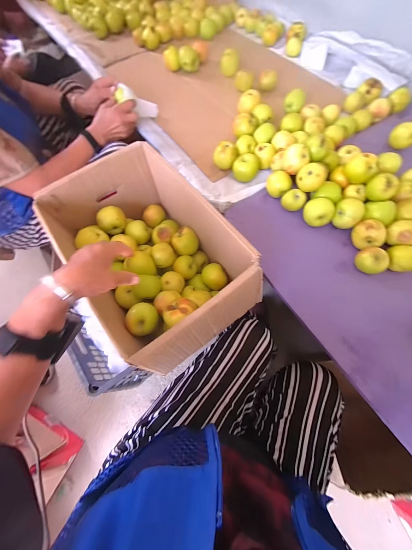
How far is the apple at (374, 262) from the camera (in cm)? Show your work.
Edges: (354, 261), (390, 261)
Actual size ≈ 7.7 cm
Size in pixels = 390 - 354 = 36 px
Focal length ≈ 220 px
Depth = focal length * actual size / size in pixels = 220 * 7.7 / 36 = 47.1 cm
